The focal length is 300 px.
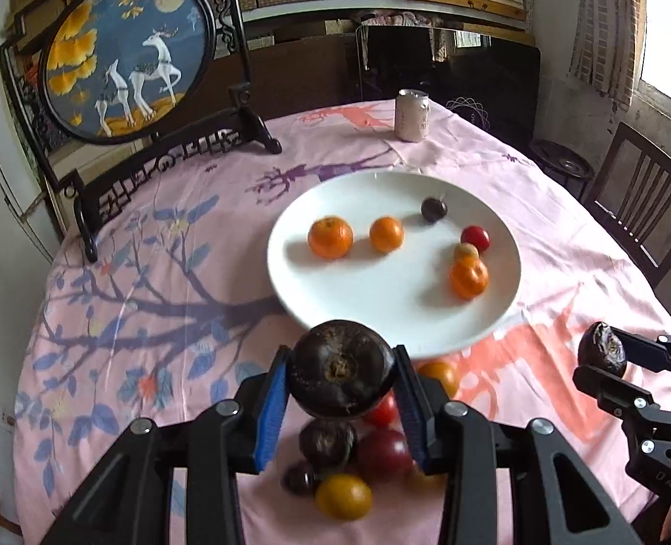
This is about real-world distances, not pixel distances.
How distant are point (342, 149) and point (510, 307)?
0.383 meters

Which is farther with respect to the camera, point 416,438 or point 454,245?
point 454,245

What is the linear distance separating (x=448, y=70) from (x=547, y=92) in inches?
24.50

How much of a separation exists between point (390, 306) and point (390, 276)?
0.036 metres

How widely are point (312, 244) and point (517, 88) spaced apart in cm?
151.4

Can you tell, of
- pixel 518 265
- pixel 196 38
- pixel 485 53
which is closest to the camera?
pixel 518 265

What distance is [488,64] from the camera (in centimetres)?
100.3

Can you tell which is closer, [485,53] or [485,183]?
[485,183]

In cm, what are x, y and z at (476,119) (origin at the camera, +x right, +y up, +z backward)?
(65.2, 71.6, -114.4)

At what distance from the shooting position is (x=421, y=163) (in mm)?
431

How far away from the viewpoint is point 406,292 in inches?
10.89

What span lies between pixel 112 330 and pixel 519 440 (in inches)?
15.02

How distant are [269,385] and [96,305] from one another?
1.213 ft

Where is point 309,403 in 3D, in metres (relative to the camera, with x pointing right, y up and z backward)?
(-0.009, -0.046, -0.098)

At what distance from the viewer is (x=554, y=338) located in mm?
228

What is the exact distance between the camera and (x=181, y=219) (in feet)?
1.271

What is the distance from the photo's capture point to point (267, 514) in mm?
160

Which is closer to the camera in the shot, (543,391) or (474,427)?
(474,427)

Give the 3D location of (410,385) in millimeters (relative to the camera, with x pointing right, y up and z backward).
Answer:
(24, -36, -89)

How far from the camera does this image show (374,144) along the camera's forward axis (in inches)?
19.34

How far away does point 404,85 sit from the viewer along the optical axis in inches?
40.83

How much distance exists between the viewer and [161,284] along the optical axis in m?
0.314

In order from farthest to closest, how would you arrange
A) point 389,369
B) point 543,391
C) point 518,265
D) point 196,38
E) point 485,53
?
point 485,53 → point 196,38 → point 518,265 → point 543,391 → point 389,369
